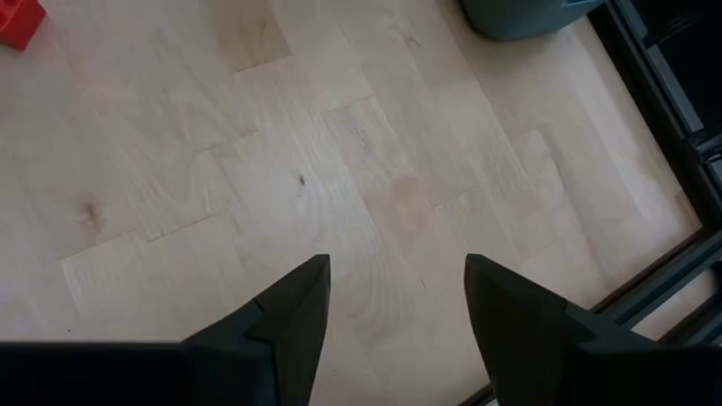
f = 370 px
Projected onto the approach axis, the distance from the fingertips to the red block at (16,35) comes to 5.9in.
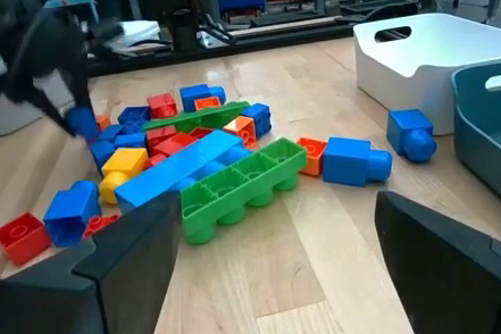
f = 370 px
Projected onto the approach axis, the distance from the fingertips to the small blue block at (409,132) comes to 9.5in.
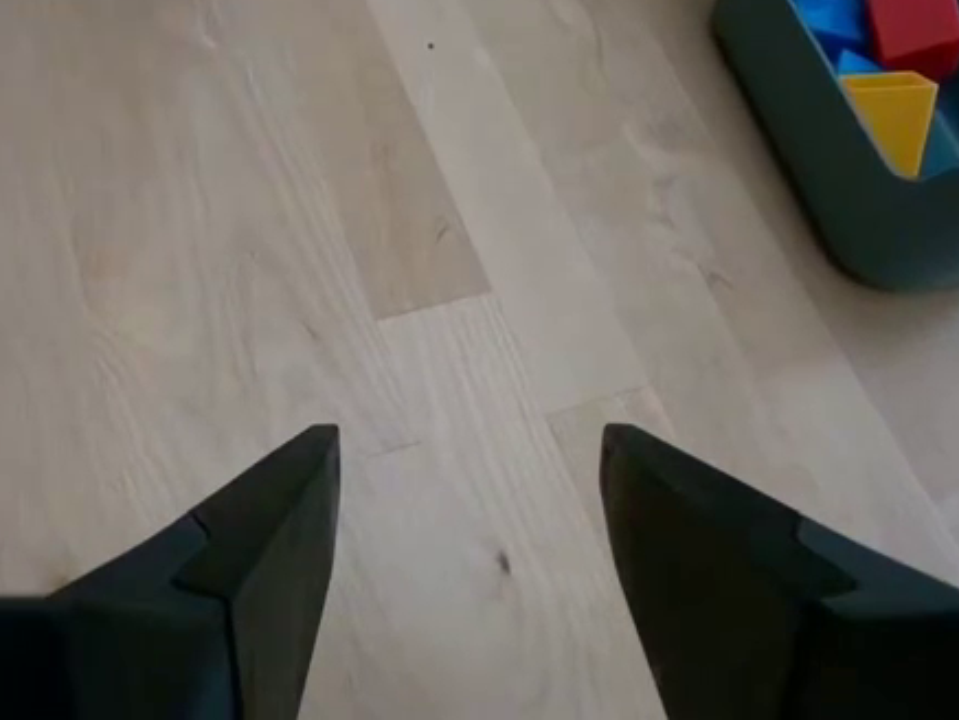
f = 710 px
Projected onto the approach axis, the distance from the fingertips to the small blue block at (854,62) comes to 9.9in.
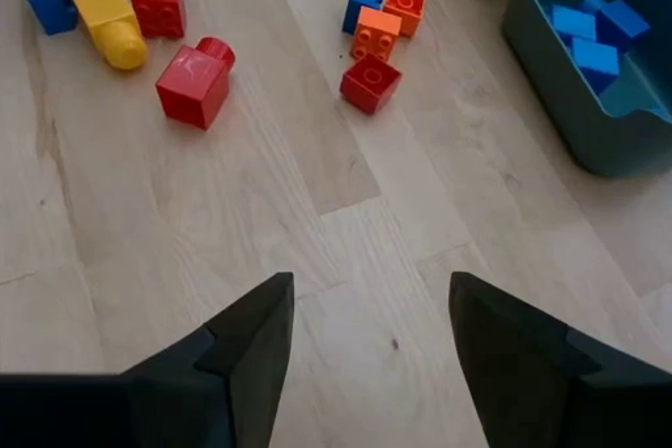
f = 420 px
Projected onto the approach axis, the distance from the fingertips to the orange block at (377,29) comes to 9.8in.
